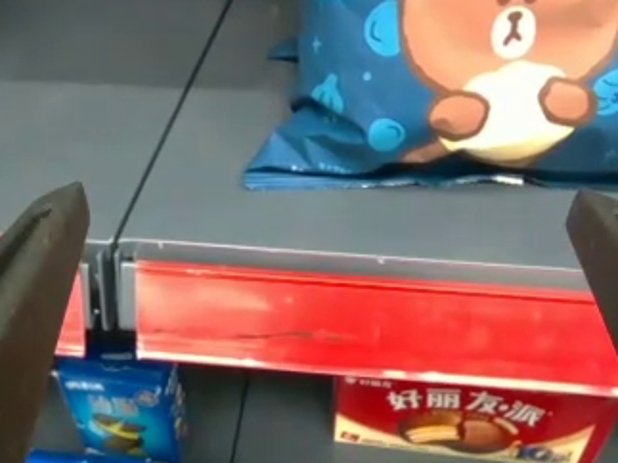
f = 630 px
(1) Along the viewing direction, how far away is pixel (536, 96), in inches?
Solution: Approximately 10.4 in.
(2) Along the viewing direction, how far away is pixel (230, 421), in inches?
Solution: Approximately 26.8 in.
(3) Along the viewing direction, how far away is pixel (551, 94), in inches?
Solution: Approximately 10.4 in.
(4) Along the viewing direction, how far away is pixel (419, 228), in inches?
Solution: Approximately 10.6 in.
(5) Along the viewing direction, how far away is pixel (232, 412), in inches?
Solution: Approximately 27.1 in.
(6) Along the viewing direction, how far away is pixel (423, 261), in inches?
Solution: Approximately 9.9 in.
